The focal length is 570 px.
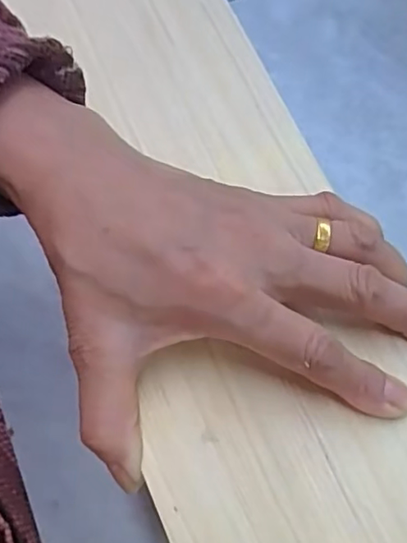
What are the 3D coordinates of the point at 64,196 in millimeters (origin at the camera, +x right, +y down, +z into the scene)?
(-46, -23, 204)

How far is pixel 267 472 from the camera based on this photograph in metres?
0.202

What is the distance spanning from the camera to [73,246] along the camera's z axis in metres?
0.202

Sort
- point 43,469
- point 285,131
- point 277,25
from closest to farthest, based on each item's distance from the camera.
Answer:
point 285,131 < point 43,469 < point 277,25

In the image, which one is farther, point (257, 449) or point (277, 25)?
point (277, 25)

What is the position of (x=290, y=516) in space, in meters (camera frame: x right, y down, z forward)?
(0.031, 0.089, 0.195)

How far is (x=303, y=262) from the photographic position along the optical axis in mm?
207

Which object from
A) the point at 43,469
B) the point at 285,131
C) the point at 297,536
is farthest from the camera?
the point at 43,469

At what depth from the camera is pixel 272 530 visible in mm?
193

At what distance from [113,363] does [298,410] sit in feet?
0.234

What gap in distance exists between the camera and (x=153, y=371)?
220 mm

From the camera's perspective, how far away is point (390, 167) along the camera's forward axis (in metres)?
0.450

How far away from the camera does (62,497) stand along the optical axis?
351mm

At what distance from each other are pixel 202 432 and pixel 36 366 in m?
0.213

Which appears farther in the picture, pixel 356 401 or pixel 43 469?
pixel 43 469

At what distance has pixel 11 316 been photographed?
41.0 cm

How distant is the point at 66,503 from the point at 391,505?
8.98 inches

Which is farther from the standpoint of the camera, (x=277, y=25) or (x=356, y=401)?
(x=277, y=25)

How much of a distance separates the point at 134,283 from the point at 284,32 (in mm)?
389

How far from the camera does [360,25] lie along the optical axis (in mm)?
528

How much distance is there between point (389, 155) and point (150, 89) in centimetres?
23.6

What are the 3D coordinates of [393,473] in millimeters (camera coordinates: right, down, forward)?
(71, 76, 199)

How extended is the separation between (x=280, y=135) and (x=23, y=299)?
0.753ft
